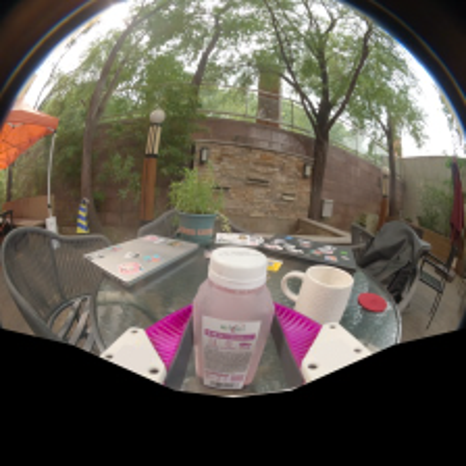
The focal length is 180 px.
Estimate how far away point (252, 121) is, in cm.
325.3
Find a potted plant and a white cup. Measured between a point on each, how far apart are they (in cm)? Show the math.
Potted plant: at (198, 204), depth ≈ 63.1 cm
White cup: at (323, 294), depth ≈ 25.0 cm
Difference in the image plane ≈ 33.0 cm
Depth difference = 63.1 − 25.0 = 38.1 cm
Distance = √(difference in the image plane² + depth difference²) = √(33.0² + 38.1²) = 50.4 cm
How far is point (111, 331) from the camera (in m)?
0.193
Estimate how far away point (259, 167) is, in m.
3.424
